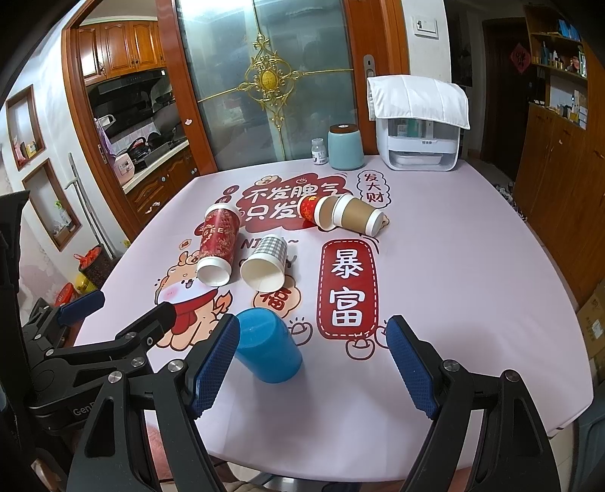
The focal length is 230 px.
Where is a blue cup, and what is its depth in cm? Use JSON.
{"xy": [267, 349], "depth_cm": 21.8}
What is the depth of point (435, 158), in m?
0.603
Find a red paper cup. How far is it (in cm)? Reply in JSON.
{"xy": [314, 209], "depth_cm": 45.0}
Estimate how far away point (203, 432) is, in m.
0.221
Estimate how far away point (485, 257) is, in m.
0.366
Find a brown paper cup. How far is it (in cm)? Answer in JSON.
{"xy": [354, 214], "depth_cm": 42.4}
